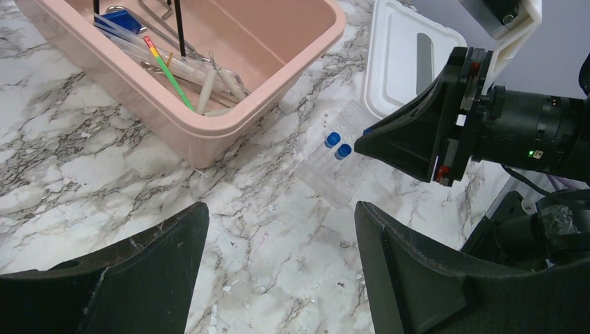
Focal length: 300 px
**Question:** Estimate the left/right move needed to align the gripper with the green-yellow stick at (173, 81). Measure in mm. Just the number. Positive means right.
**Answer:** -128

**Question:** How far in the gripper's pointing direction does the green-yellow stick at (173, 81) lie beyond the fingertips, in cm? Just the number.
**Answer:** 20.7

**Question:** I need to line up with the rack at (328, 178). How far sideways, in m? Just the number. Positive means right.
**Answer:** 0.048

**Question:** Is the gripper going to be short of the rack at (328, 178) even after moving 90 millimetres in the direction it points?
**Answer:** Yes.

